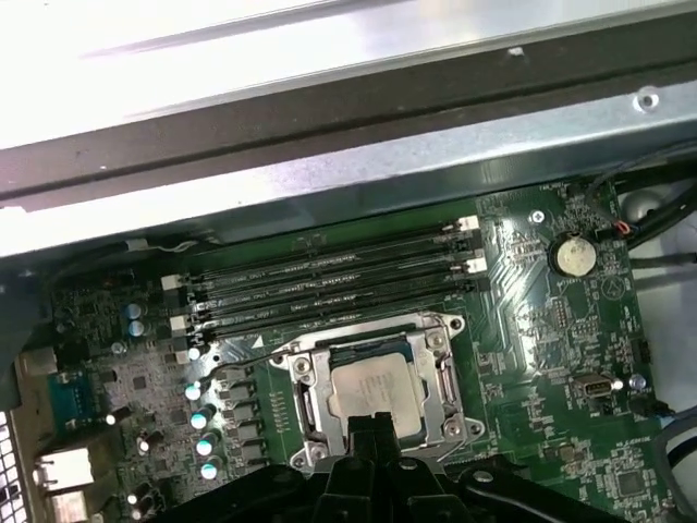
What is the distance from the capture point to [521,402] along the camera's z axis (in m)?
0.224

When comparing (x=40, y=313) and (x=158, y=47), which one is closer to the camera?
(x=40, y=313)

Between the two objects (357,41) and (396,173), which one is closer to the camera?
(396,173)

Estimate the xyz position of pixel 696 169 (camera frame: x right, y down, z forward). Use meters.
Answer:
(0.194, -0.054, 0.237)

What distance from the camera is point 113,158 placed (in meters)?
0.075

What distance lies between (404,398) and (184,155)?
17.5cm

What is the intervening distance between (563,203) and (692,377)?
0.124m

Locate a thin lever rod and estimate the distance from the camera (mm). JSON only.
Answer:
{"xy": [244, 363], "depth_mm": 224}

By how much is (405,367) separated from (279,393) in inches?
2.64

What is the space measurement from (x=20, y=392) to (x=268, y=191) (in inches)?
7.74

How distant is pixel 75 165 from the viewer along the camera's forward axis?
0.075 meters

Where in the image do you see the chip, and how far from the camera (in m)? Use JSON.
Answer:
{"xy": [376, 386], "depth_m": 0.216}

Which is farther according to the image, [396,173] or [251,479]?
[251,479]

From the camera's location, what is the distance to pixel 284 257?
0.735 ft

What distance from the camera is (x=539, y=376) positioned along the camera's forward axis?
0.224 meters

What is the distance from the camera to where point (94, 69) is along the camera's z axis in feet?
0.819

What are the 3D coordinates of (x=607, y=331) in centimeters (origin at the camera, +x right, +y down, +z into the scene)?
(13.6, 3.4, 22.4)

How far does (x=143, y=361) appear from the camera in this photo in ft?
0.744

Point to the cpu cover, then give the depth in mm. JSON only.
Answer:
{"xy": [438, 351], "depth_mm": 219}

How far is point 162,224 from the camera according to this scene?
78 mm
